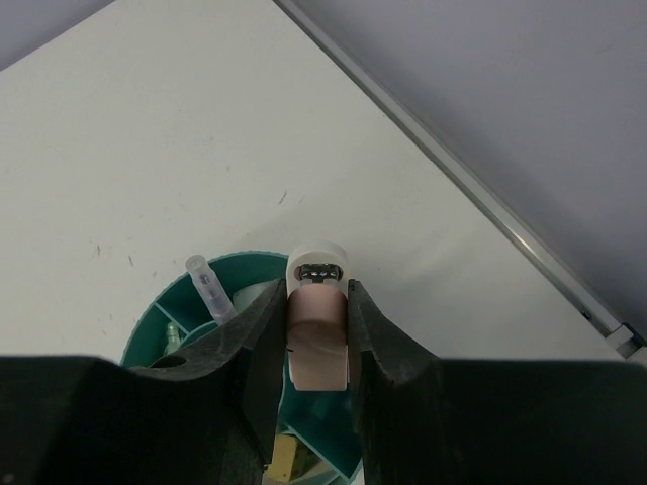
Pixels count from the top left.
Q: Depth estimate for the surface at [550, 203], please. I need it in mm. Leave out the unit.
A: 314
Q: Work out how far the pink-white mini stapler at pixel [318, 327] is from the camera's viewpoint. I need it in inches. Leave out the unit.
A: 5.3
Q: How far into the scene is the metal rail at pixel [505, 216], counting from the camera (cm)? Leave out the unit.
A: 33.3
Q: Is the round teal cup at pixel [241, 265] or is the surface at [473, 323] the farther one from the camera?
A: surface at [473, 323]
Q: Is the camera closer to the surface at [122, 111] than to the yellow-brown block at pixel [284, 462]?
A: no
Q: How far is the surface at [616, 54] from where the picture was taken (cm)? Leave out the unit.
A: 20.1
